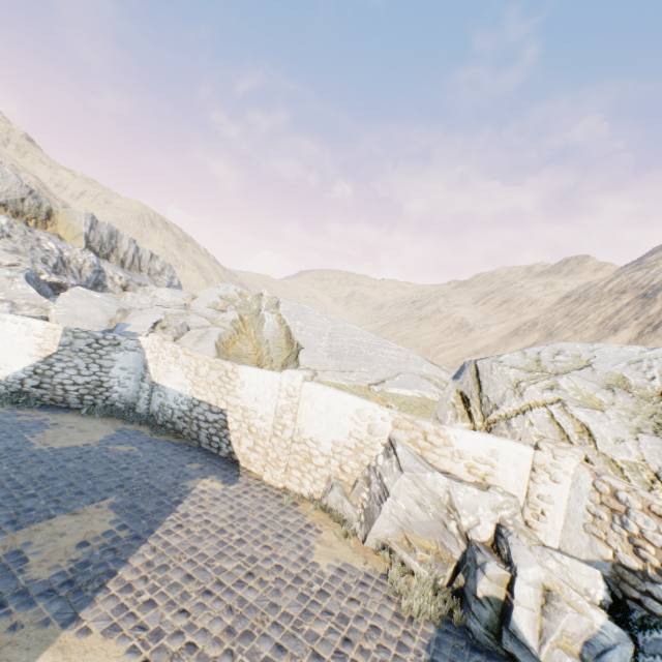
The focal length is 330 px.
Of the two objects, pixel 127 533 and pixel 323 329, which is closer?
pixel 127 533

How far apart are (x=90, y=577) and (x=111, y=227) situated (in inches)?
1368

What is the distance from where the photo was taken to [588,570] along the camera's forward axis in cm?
531

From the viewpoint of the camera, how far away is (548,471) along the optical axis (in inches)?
252

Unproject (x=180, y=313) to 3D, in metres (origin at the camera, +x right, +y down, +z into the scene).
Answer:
(-8.95, -1.02, 19.69)

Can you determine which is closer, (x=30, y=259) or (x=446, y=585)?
(x=446, y=585)

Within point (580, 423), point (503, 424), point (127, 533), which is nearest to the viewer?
point (127, 533)

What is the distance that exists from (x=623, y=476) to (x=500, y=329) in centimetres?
6140

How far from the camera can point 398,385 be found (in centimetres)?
1157

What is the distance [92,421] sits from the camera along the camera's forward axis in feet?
37.7

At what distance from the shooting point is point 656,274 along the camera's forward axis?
156 feet

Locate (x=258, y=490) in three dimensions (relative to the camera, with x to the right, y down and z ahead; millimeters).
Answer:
(-1974, 4326, 8961)

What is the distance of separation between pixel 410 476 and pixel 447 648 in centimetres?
272

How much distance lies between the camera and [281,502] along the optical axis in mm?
8617

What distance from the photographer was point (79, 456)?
9.05 m

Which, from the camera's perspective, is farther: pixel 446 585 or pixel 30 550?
pixel 446 585

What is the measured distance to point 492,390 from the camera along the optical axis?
9039mm

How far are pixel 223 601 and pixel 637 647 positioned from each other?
20.1ft

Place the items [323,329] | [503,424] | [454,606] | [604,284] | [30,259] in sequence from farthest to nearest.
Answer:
[604,284], [30,259], [323,329], [503,424], [454,606]

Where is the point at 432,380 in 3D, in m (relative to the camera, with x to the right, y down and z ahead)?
(3.67, 1.77, 11.92)

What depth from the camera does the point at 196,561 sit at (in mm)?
6152

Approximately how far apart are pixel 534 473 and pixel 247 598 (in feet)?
19.0

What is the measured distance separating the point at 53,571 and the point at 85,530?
1.05 metres
